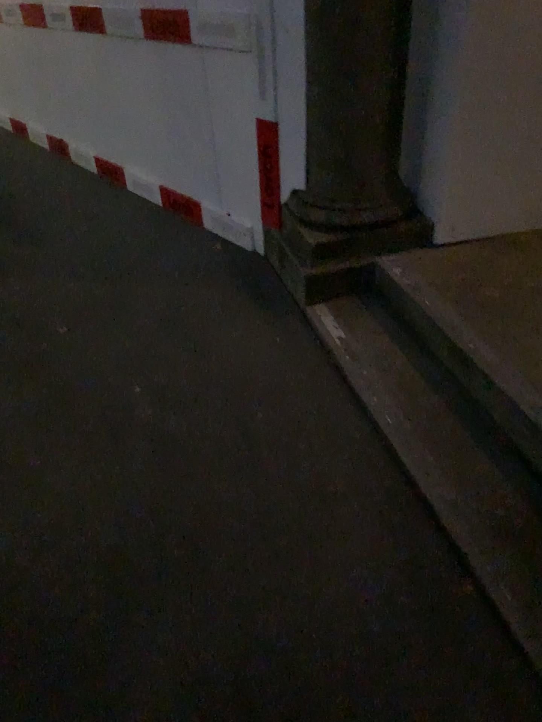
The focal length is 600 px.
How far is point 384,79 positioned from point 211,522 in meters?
1.76

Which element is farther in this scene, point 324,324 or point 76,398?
point 324,324

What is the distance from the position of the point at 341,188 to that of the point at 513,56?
816 mm

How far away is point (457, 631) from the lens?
4.64ft

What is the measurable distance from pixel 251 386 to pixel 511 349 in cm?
93

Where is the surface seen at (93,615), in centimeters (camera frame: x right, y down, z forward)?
(-45, 67, 153)

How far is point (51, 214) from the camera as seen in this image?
401cm

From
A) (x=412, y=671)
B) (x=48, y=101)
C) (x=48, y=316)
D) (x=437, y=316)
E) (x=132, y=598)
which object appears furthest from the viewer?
(x=48, y=101)

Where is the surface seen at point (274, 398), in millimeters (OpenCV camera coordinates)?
(15, 164, 2205)

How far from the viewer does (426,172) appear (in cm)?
266

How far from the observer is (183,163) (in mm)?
3539

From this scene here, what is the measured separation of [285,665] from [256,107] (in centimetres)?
231

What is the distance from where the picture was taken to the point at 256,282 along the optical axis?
2.94 meters

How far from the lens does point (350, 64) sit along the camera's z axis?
229 centimetres

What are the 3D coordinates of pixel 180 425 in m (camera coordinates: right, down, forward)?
(-0.32, 0.26, 2.12)

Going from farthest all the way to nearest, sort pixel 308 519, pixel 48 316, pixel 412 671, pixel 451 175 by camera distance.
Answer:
1. pixel 48 316
2. pixel 451 175
3. pixel 308 519
4. pixel 412 671

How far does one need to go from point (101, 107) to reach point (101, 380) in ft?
8.59

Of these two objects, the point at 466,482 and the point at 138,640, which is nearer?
the point at 138,640

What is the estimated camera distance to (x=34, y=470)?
1973mm

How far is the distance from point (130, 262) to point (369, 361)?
1.61m

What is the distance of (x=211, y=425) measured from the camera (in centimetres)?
210

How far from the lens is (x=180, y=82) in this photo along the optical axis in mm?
3207

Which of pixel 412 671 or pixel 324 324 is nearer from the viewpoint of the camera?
pixel 412 671
